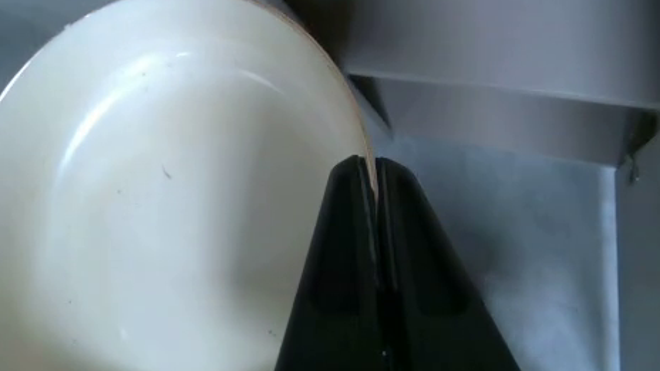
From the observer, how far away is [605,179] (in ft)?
2.805

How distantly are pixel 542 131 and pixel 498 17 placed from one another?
31.9cm

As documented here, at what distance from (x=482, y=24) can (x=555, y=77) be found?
0.313ft

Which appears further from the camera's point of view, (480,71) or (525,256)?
(525,256)

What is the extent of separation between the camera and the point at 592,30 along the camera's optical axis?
1.521 ft

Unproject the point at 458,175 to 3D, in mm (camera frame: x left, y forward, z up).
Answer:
(-260, 937, 20)

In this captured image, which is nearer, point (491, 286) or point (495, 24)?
point (495, 24)

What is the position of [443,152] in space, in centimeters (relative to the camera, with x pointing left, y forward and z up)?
(-23.0, 94.8, 6.7)

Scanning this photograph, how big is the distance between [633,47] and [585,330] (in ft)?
1.900

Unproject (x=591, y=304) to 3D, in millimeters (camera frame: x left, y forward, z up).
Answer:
(-477, 838, -219)

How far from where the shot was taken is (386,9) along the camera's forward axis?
0.537 meters

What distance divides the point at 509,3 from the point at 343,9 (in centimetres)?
18.8

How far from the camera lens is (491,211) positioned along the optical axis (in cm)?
91.3

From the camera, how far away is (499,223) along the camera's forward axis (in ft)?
2.974

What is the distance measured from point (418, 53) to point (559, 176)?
509 millimetres

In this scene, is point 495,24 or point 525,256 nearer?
point 495,24

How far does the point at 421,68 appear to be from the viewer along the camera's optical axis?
0.524m

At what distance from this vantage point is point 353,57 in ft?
1.812

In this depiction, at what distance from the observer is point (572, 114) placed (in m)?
0.734

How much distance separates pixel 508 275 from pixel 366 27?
581mm

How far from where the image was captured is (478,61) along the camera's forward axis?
50.3cm
